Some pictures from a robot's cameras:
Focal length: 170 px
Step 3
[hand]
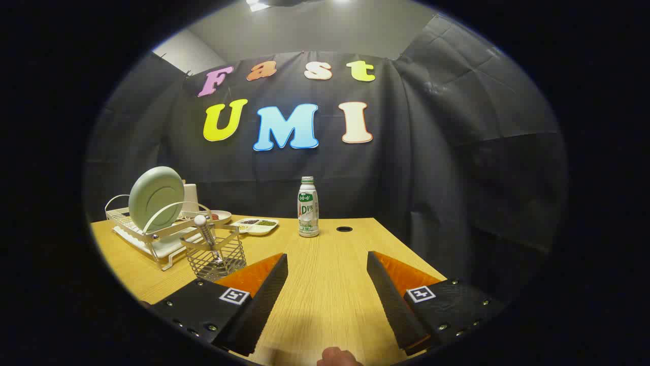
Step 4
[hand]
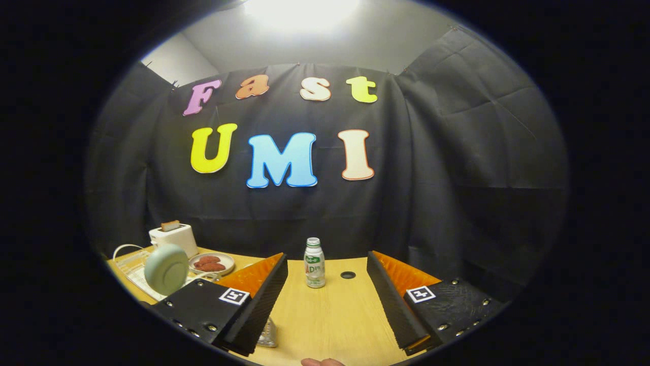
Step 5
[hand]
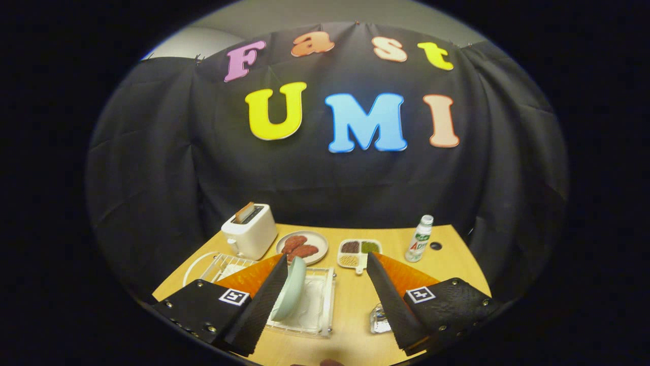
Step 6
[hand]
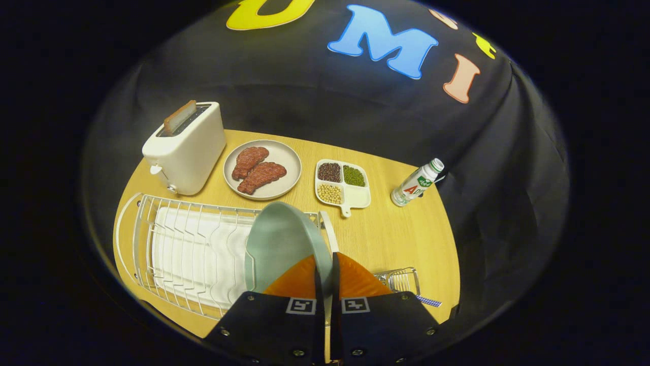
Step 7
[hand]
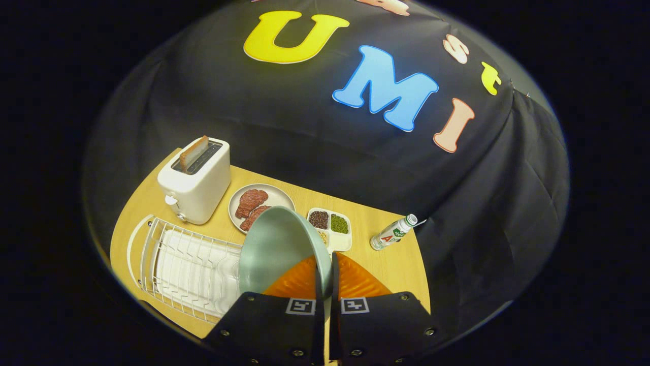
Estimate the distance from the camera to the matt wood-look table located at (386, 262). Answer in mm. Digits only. 515
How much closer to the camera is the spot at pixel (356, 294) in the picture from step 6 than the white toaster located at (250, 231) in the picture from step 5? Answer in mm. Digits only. 417
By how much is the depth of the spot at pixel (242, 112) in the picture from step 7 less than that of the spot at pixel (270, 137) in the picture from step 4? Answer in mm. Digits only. 285
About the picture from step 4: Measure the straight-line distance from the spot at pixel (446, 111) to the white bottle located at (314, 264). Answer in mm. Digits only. 929
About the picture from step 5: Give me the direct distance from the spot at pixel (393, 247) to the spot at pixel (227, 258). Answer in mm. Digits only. 629
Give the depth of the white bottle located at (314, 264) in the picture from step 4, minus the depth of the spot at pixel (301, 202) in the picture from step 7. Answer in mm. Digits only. -161
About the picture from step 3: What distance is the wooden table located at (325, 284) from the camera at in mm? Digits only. 220
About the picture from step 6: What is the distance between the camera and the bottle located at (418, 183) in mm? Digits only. 393
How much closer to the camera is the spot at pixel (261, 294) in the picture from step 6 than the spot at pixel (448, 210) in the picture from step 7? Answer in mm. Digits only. 712
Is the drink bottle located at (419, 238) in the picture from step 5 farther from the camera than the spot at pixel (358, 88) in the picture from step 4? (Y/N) N
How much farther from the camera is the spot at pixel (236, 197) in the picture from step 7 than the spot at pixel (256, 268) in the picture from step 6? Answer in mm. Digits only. 261
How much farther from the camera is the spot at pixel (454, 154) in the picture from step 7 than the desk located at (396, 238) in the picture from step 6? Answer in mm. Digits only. 232
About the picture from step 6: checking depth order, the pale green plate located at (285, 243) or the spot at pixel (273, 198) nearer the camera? pale green plate located at (285, 243)
